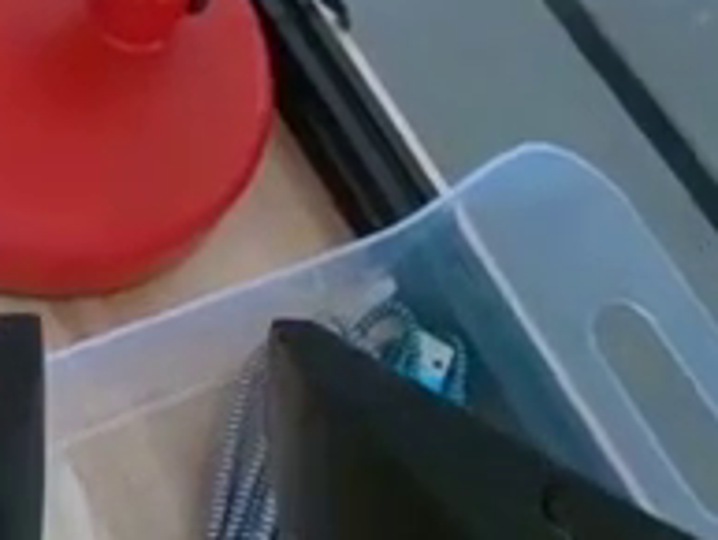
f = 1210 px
* **nearest to cam (the spot at pixel (385,109)|the spot at pixel (545,46)):** The spot at pixel (385,109)
* **true distance the spot at pixel (228,467) to the spot at pixel (132,42):** 12 cm
* **depth reading for the spot at pixel (180,61):** 34 cm
* **Distance (the spot at pixel (385,109), the spot at pixel (199,448)):** 13 cm
* **the spot at pixel (545,46) / the spot at pixel (180,61) distance:** 184 cm
* **the spot at pixel (228,467) observed depth:** 31 cm
* **the spot at pixel (132,42) depth (from camera):** 33 cm
* **the spot at pixel (199,448) z distance from camera:** 31 cm
